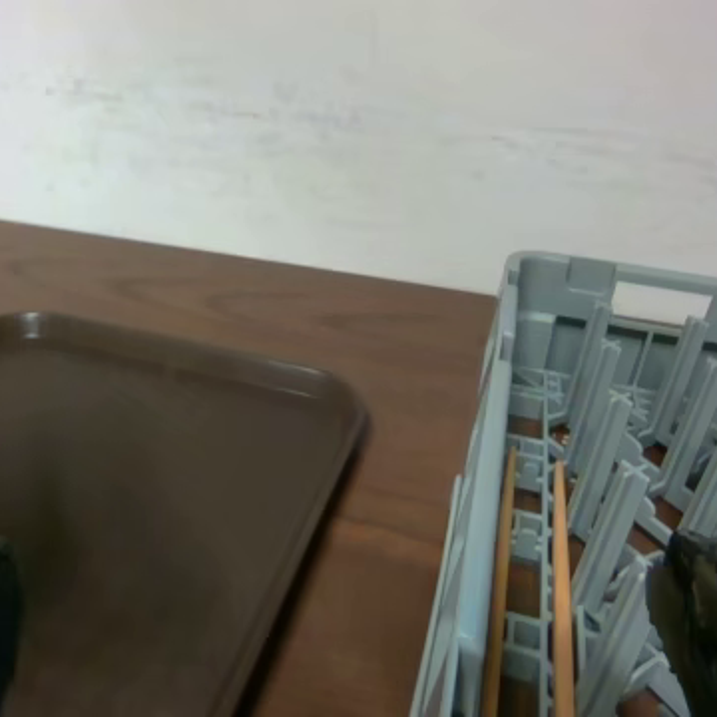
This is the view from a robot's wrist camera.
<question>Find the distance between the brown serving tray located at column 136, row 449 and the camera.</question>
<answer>Approx. 380 millimetres.</answer>
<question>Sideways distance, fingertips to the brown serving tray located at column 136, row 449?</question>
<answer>114 millimetres left.</answer>
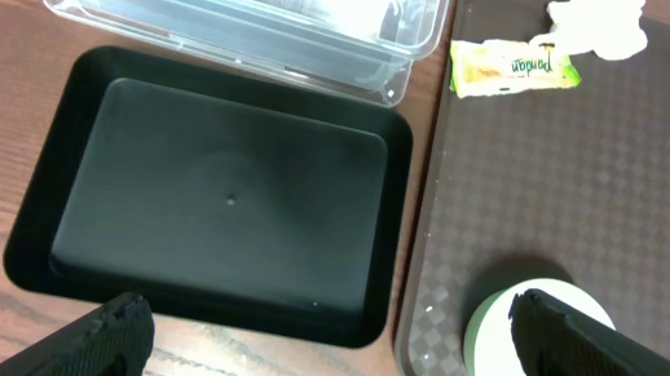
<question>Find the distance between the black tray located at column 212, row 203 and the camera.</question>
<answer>Approx. 342 millimetres.</answer>
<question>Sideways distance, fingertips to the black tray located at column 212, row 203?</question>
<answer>95 millimetres left.</answer>
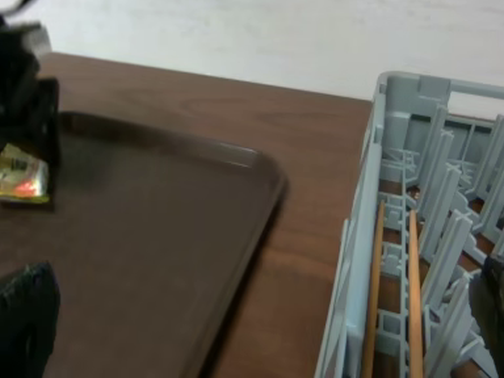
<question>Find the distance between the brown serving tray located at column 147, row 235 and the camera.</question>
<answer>Approx. 345 millimetres.</answer>
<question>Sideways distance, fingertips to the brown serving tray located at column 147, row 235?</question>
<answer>91 millimetres left.</answer>
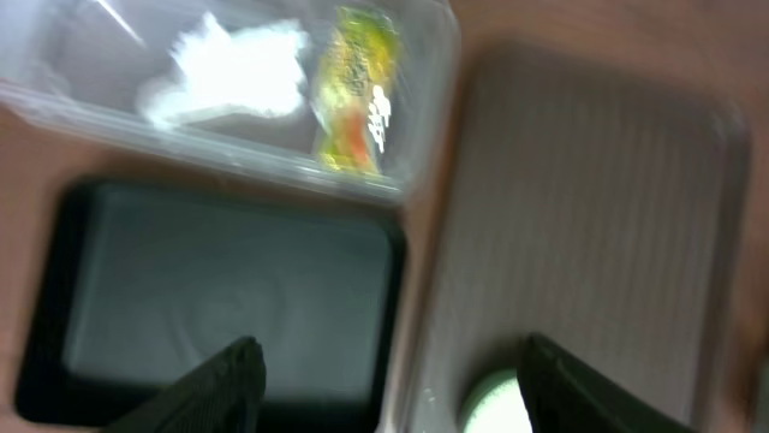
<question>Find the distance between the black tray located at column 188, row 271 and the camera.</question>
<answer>Approx. 326 millimetres.</answer>
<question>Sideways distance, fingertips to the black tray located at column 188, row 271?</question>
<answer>167 millimetres left.</answer>
